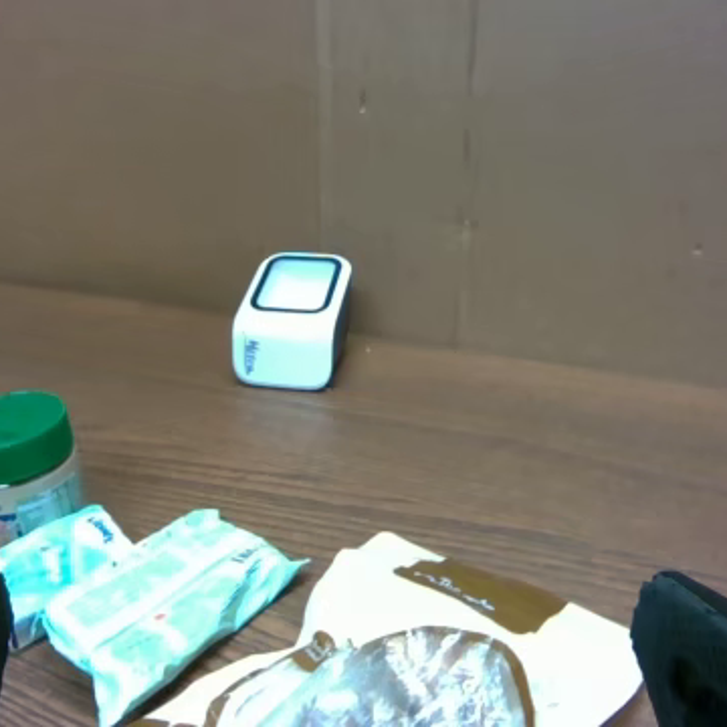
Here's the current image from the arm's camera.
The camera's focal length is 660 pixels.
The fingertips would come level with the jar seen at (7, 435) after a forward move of 22.8 cm.
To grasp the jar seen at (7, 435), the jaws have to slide left.
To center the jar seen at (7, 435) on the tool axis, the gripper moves 17.3 cm to the left and 11.0 cm down.
